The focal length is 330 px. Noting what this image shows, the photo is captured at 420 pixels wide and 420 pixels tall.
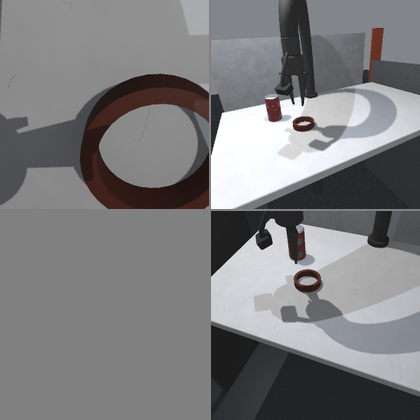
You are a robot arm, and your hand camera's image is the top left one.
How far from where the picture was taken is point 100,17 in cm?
19.1

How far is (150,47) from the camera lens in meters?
0.197

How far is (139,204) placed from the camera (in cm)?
22.0

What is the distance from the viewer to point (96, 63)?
0.664ft

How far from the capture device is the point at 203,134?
0.219 meters

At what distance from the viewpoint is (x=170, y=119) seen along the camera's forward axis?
21.6 cm

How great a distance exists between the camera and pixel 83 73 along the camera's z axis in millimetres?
205

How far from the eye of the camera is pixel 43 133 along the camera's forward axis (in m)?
0.223

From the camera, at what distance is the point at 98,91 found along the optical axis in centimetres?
21.0
